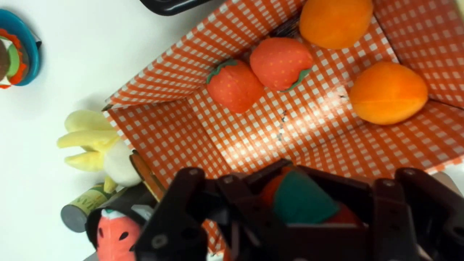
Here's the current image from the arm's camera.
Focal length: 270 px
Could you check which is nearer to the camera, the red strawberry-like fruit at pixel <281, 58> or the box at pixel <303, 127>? The red strawberry-like fruit is the nearer one.
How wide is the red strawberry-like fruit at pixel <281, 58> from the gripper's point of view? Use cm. Best guess: 5 cm.
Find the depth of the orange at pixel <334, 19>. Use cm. It's roughly 21 cm from the lens.
